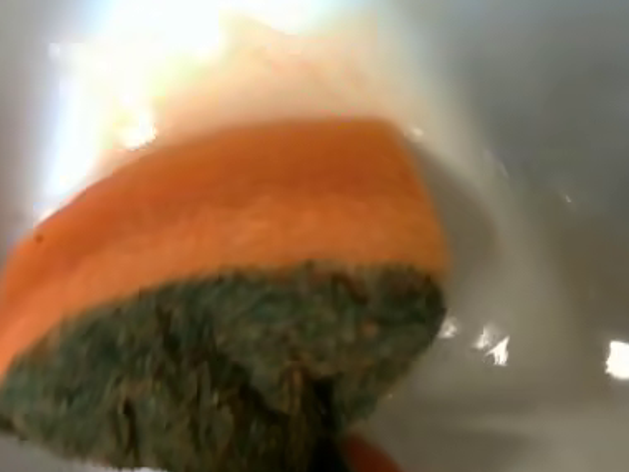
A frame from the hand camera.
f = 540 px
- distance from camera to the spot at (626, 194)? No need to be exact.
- 83 millimetres
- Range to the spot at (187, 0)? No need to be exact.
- 66 millimetres
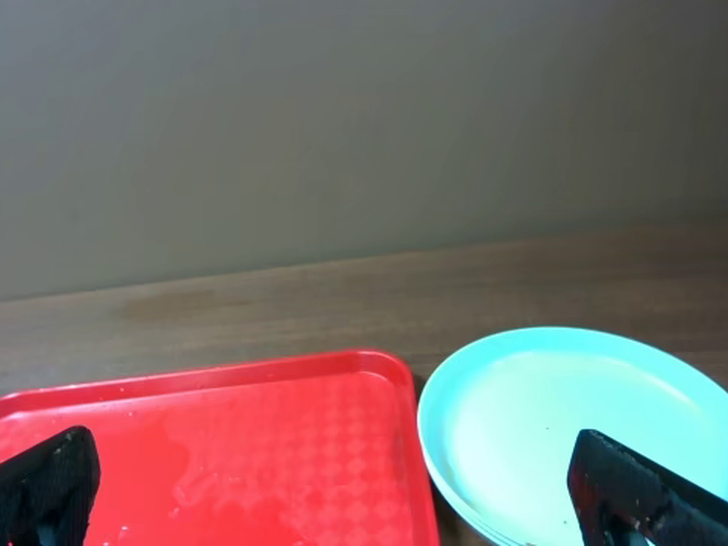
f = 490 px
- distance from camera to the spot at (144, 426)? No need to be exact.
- 395 millimetres
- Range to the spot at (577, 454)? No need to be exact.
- 96 millimetres
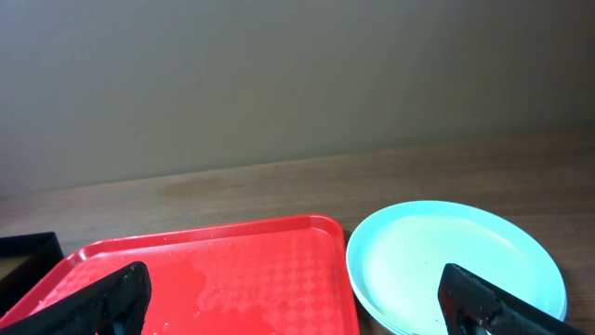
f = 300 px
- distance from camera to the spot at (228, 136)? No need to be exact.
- 642 millimetres
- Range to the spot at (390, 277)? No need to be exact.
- 311 millimetres
